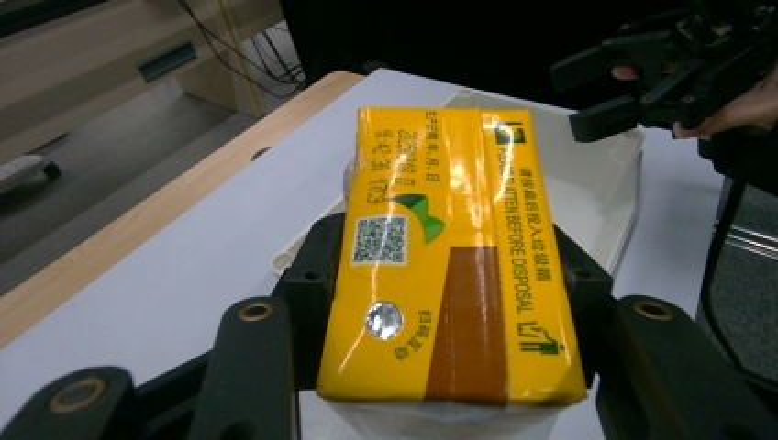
1. To reach the yellow carton located at (450, 255), does the tray located at (622, 173) need to go left or right, judging by the image?
Left
2. Is the yellow carton located at (450, 255) narrow enough for the robot's fingers, which open to 0.099 m? Return a boolean.
True
3. Answer down or up: on screen, which way is the tray located at (622, 173) from the yellow carton located at (450, 255)?
Up
